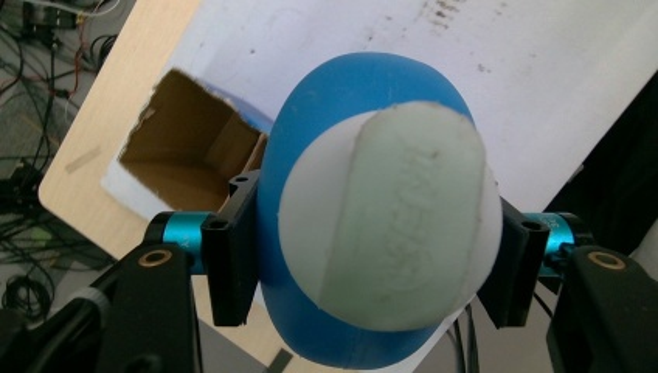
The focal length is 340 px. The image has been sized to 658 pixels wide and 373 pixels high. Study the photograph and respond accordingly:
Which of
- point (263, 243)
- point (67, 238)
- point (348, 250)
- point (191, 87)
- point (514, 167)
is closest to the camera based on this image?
point (348, 250)

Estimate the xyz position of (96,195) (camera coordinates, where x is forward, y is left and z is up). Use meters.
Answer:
(0.494, 0.343, -0.012)

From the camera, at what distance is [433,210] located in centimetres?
5.9

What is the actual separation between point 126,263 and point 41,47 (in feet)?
4.96

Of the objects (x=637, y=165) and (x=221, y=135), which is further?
(x=637, y=165)

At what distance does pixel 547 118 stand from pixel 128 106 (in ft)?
1.80

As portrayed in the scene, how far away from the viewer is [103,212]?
19.51 inches

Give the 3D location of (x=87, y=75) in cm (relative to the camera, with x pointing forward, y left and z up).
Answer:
(114.5, 82.8, 38.1)

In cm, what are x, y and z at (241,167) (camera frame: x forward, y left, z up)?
(44.2, 11.5, 2.6)

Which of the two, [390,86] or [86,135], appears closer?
[390,86]

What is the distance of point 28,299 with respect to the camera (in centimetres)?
129.4

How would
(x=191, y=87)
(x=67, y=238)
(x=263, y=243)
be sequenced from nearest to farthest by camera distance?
(x=263, y=243) < (x=191, y=87) < (x=67, y=238)

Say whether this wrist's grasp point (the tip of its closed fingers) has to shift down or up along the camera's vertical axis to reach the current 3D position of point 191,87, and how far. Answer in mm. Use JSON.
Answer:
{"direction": "up", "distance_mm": 100}

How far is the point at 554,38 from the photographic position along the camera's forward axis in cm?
38.8

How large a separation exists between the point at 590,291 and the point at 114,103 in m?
0.56

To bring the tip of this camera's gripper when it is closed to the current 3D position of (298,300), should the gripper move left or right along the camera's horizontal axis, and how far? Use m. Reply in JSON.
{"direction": "left", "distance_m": 0.017}

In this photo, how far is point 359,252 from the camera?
0.06m

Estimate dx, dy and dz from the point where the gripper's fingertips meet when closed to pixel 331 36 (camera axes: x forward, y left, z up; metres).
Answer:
(0.302, 0.007, 0.193)

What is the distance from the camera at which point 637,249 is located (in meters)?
0.49

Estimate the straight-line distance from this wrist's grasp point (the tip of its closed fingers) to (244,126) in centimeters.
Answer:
35.5

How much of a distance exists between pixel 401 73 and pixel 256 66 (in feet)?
1.26

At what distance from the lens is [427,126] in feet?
0.19

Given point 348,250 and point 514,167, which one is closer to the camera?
point 348,250

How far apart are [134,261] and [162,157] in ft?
1.03

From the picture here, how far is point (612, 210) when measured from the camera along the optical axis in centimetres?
49.8

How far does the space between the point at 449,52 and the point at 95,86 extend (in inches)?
19.00

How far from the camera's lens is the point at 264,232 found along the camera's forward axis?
8.9 cm
